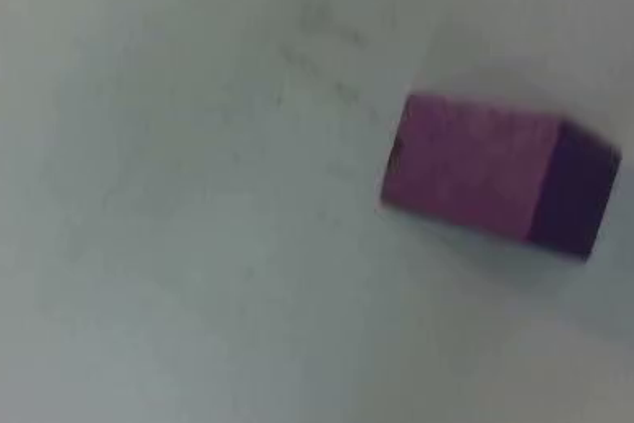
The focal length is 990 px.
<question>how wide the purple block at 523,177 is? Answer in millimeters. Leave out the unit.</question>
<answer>30</answer>
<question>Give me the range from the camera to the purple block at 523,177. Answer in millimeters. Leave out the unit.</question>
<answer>239</answer>
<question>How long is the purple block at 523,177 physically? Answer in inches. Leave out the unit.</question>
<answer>2.3</answer>
